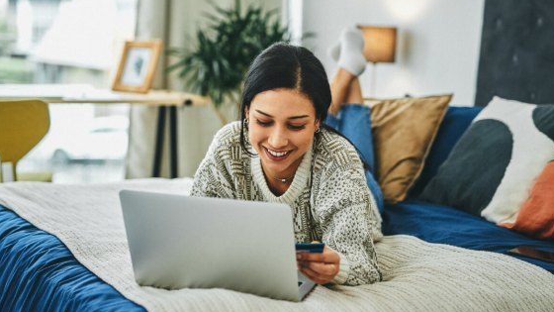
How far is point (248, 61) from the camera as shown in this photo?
169 inches

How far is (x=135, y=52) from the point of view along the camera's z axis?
4.02m

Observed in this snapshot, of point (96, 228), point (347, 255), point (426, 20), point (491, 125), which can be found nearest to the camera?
point (347, 255)

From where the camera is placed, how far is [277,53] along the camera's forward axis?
5.14 feet

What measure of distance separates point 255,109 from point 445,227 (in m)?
0.81

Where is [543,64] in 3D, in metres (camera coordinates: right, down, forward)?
(1.10, -0.37, 2.76)

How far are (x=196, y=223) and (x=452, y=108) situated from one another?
1707 mm

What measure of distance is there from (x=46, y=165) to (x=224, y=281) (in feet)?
11.3

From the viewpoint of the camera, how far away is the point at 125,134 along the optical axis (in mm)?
4694

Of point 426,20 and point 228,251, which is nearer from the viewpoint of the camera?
point 228,251

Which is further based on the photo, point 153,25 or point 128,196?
point 153,25

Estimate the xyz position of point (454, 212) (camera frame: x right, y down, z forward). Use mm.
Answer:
(591, 188, 2235)

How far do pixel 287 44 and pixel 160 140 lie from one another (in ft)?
8.25

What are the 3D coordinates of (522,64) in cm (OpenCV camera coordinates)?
(105, -39, 288)

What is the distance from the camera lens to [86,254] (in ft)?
5.26

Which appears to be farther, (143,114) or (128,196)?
(143,114)

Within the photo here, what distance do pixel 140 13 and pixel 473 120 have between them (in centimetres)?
264

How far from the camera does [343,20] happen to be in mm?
4700

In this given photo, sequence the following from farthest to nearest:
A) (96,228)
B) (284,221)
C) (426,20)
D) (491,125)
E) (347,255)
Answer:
1. (426,20)
2. (491,125)
3. (96,228)
4. (347,255)
5. (284,221)

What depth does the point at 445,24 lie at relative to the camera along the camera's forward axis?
12.5 ft

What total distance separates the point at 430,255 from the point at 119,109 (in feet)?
10.9

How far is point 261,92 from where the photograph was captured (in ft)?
4.97

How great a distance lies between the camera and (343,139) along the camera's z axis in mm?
1707
